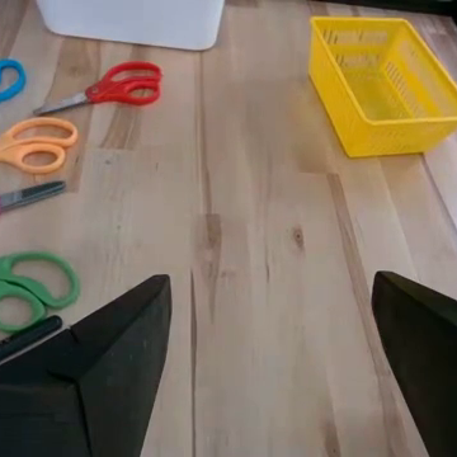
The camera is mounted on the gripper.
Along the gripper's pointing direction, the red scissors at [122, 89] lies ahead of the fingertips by 31 centimetres.
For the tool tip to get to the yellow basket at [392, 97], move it 15 centimetres right, 3 centimetres up and 36 centimetres forward.
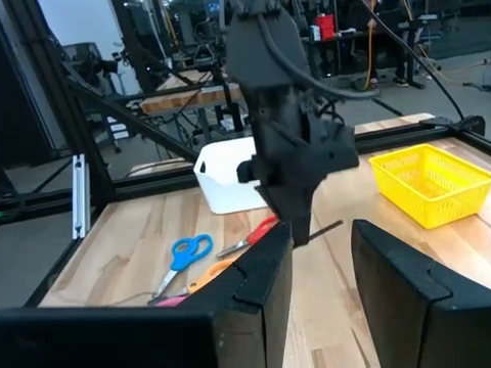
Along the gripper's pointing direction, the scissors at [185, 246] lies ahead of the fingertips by 32 centimetres.
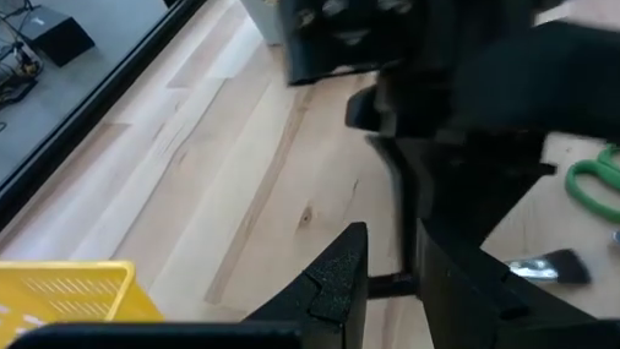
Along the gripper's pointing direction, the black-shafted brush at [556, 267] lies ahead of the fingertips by 8 centimetres.
